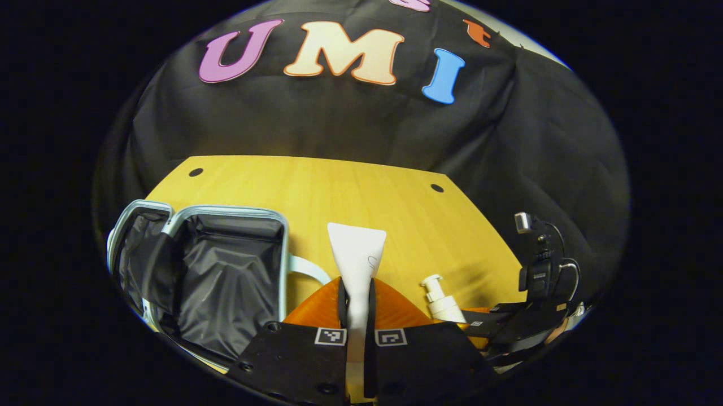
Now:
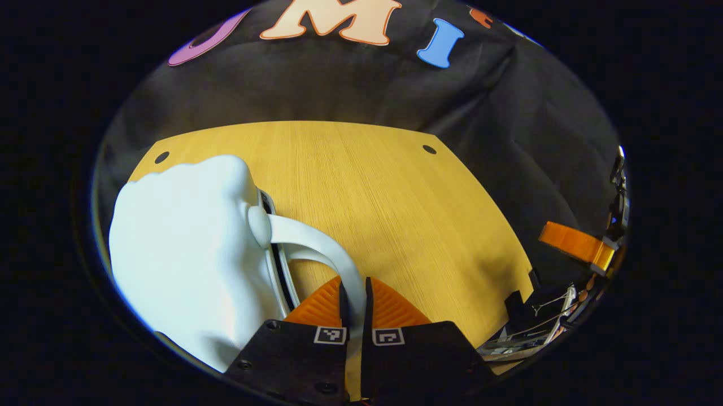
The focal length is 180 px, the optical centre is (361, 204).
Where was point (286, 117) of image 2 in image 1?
[309, 154]
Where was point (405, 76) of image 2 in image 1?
[413, 115]
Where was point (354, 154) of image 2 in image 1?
[364, 190]
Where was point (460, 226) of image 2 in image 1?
[459, 257]
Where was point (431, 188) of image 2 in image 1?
[434, 221]
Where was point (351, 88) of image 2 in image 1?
[365, 131]
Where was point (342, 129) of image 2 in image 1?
[357, 169]
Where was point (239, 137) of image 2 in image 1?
[267, 168]
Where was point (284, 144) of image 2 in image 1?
[305, 178]
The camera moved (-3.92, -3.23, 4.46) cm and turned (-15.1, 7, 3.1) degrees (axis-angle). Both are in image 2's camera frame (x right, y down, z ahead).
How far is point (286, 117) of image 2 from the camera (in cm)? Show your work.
In image 1: (309, 154)
Lens distortion: too large to triangulate
Depth by eye ~ 46.0 cm
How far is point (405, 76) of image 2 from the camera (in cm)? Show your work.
In image 1: (413, 115)
Lens distortion: too large to triangulate
Depth by eye ~ 42.8 cm
